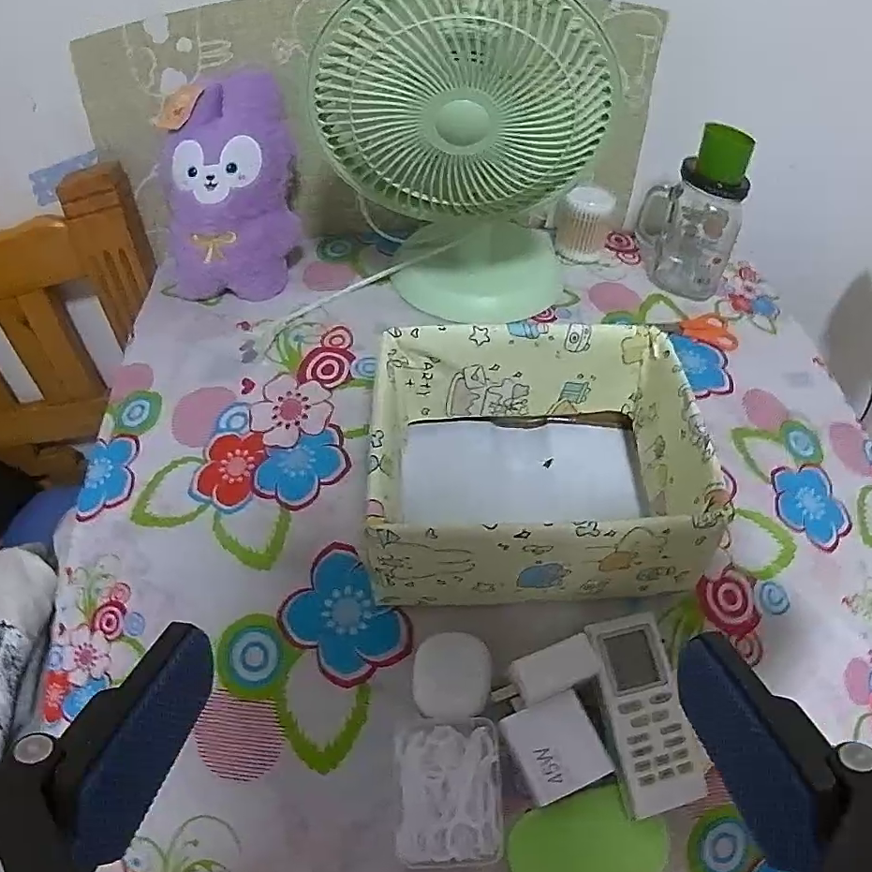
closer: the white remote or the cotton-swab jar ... white remote
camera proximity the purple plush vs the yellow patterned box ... yellow patterned box
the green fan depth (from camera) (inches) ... 12.7
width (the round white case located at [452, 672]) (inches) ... 1.8
